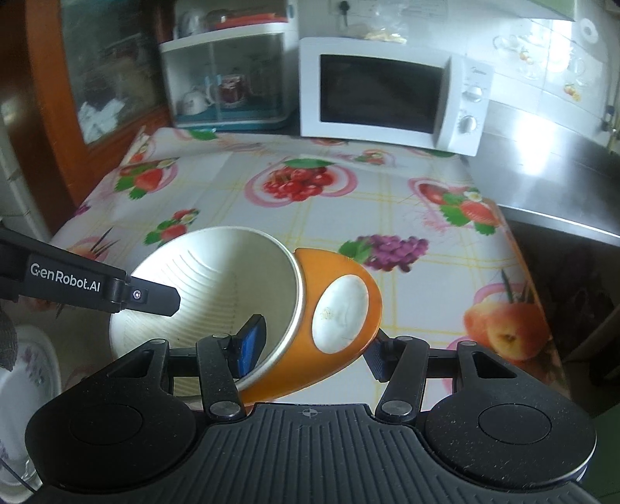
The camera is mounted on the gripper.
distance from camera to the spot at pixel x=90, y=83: 0.439 meters
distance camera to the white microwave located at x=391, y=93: 0.533 meters
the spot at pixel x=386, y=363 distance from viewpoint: 0.097 meters
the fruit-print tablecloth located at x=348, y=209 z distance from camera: 0.418 meters
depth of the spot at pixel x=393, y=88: 0.526 meters
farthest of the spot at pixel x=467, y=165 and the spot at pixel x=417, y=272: The spot at pixel x=467, y=165
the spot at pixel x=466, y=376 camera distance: 0.065 meters
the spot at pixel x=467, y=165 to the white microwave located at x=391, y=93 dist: 0.238 meters
